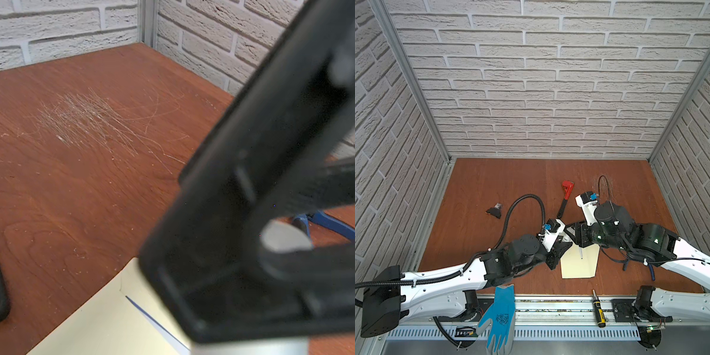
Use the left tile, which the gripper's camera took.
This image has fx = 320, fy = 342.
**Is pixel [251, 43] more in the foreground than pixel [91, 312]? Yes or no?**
No

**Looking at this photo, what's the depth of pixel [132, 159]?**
19.8 inches

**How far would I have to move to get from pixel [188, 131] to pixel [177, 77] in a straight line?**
7.3 inches

